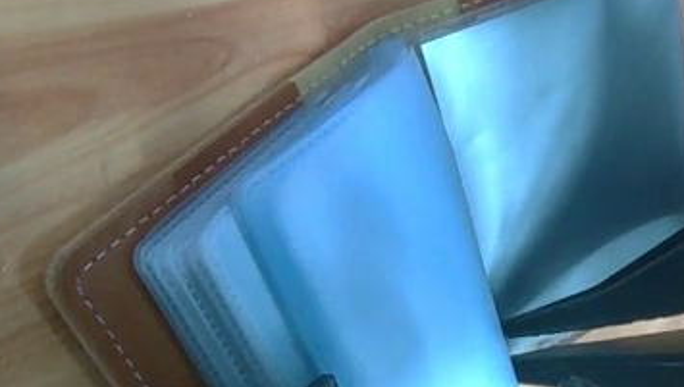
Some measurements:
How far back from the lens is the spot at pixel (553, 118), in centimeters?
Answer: It's roughly 18.0 cm from the lens.
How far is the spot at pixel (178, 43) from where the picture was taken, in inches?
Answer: Around 5.6 in.
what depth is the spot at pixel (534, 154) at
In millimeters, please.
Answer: 181 mm, roughly.
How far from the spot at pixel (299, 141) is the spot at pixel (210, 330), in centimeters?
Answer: It comes to 3.4 cm.
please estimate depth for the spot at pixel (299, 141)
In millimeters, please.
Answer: About 140 mm.
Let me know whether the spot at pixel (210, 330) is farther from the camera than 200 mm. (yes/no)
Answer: No
